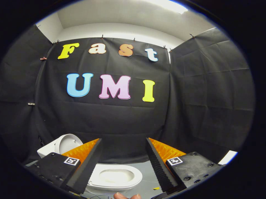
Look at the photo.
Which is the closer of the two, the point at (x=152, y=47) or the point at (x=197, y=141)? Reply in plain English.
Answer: the point at (x=197, y=141)
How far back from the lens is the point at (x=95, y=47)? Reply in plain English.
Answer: Somewhere near 94.1 cm.
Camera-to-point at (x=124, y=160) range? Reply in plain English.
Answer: Roughly 88.2 cm from the viewpoint.
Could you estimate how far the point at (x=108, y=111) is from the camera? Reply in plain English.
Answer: Around 87.5 cm.
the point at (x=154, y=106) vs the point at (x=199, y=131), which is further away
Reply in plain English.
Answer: My answer is the point at (x=154, y=106).
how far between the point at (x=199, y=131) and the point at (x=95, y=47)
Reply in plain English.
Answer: Close to 163.2 cm.
